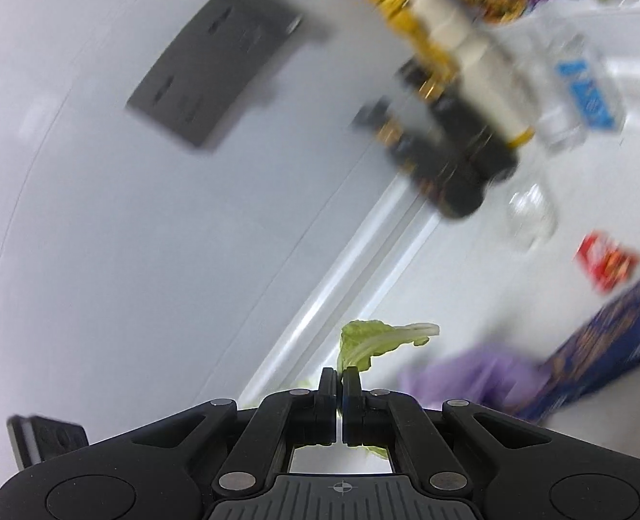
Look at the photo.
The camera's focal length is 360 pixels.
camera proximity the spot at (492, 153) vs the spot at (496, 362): the spot at (496, 362)
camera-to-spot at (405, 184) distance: 393 mm
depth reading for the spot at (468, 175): 344 mm
